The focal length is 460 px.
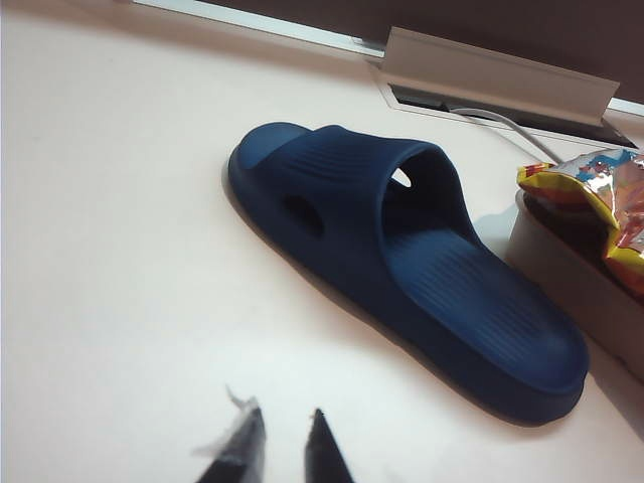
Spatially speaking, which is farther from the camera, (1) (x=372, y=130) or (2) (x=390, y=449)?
(1) (x=372, y=130)

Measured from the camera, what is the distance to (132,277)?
250mm

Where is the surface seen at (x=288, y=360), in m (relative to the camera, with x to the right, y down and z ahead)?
(-0.022, 0.061, 0.237)

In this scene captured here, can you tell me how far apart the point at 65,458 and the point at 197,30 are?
495 millimetres

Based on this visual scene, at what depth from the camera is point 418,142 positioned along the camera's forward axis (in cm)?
27.8

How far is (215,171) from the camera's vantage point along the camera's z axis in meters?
0.342

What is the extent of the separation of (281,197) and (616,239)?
20.2 cm

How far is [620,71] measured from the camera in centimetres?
69.3

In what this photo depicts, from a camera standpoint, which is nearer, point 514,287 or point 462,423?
point 462,423

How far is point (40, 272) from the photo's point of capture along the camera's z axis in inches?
9.35

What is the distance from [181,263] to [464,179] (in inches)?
11.23

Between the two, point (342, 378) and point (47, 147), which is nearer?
point (342, 378)

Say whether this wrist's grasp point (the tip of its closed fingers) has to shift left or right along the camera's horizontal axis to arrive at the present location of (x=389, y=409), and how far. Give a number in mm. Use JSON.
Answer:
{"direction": "right", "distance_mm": 39}

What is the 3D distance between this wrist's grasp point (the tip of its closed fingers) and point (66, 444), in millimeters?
135

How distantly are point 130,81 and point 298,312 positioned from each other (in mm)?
285

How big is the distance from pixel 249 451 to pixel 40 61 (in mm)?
436

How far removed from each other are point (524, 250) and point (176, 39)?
421mm

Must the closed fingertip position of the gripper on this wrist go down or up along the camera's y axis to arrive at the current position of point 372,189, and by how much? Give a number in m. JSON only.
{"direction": "up", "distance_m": 0.067}

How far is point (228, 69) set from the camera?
0.482 meters

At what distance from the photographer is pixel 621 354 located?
296mm

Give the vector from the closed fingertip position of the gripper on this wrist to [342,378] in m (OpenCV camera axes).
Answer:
(0.015, 0.033, 0.143)

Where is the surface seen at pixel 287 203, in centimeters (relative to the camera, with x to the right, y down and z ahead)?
(-2.7, -2.4, 28.5)

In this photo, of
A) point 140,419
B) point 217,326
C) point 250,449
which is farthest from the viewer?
point 217,326

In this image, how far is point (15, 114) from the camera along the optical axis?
33.1cm

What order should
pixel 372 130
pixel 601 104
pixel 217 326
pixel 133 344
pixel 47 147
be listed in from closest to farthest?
pixel 133 344
pixel 217 326
pixel 47 147
pixel 372 130
pixel 601 104

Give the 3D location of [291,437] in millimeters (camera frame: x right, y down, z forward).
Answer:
(-18, 88, 207)

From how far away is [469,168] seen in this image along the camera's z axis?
1.511 feet
